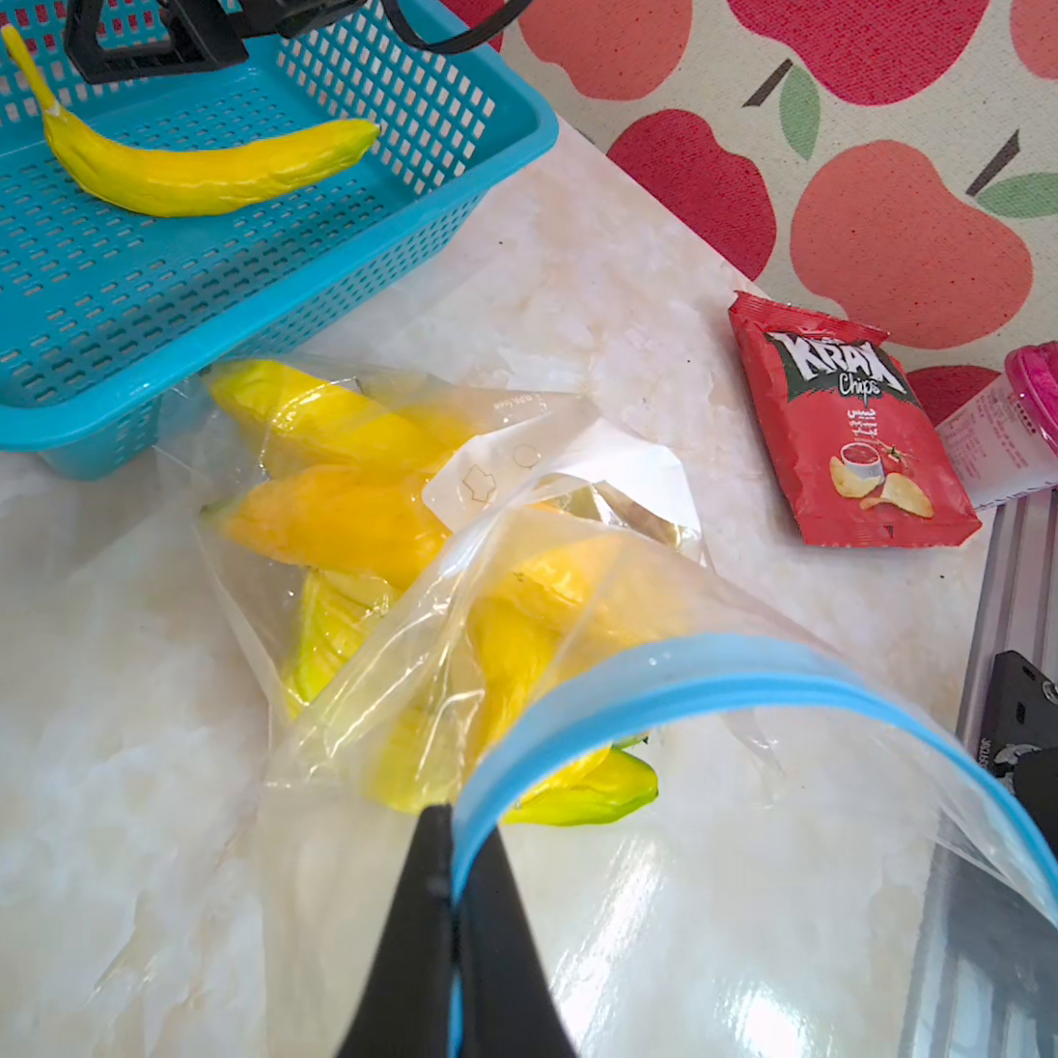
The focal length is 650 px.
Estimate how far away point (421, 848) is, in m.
0.083
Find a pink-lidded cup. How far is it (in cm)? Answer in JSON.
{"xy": [1057, 424], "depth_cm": 42.3}
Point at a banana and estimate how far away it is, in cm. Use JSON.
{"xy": [155, 182], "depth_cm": 34.8}
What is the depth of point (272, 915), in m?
0.248
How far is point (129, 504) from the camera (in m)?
0.308
